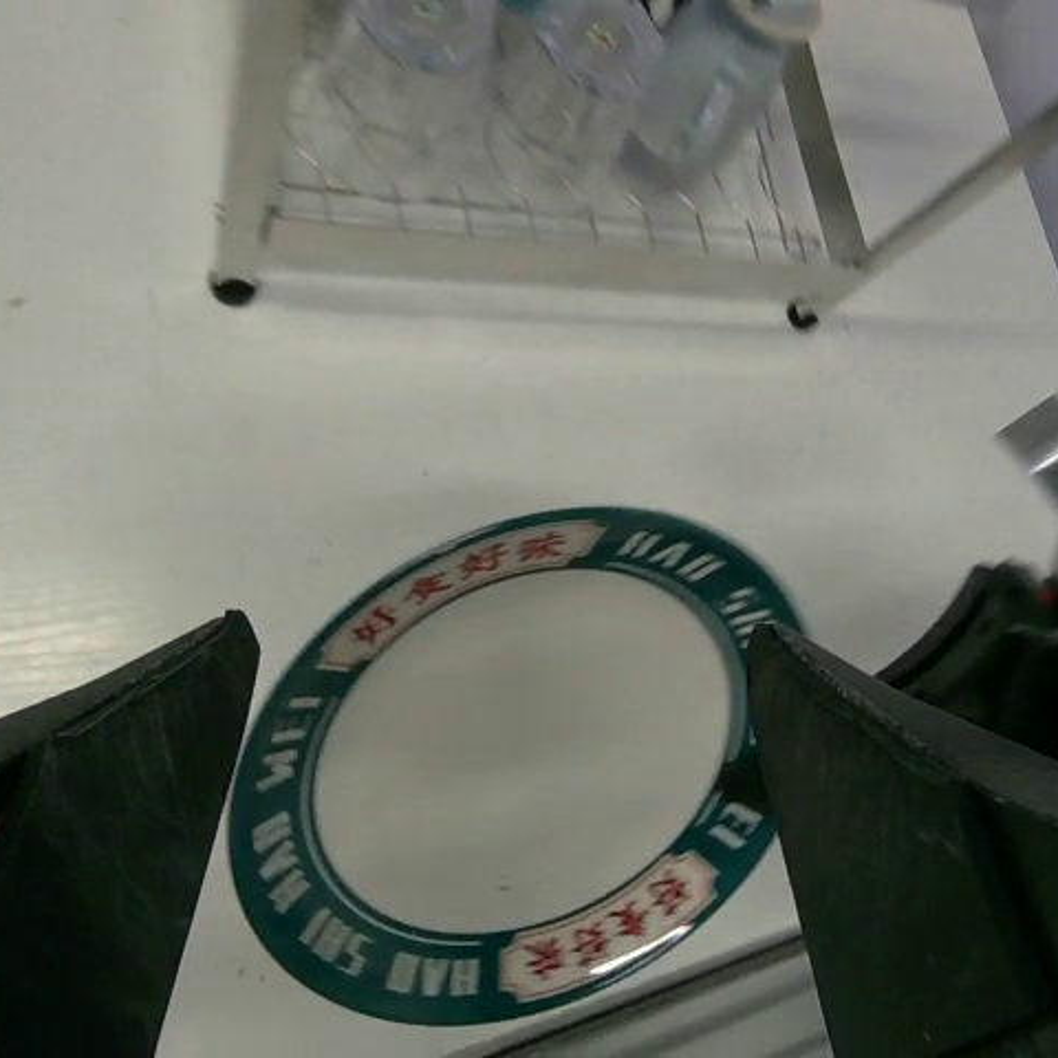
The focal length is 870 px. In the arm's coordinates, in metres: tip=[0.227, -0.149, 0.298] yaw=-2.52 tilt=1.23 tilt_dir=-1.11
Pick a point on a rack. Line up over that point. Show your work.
Rack: pixel (318, 197)
Spot straight below the gripper: (345, 707)
Gap right in the picture ~ -0.007 m
Gap up in the picture ~ 0.275 m
Picture right, in the arm's axes = (cos(yaw), sin(yaw)) = (cos(-2.52), sin(-2.52)) = (-0.813, -0.582)
Picture up, in the arm's axes = (-sin(yaw), cos(yaw)) = (0.582, -0.813)
Move = gap right * picture right + gap up * picture up = -0.007 * (-0.813, -0.582) + 0.275 * (0.582, -0.813) = (0.166, -0.220) m
New position = tip + move = (0.227, -0.149) + (0.166, -0.220) = (0.393, -0.369) m
Length of the move = sqrt(0.166**2 + (-0.220)**2) = 0.276 m
Lined up before moving (within 0.02 m)? 0.276 >= 0.02, so no
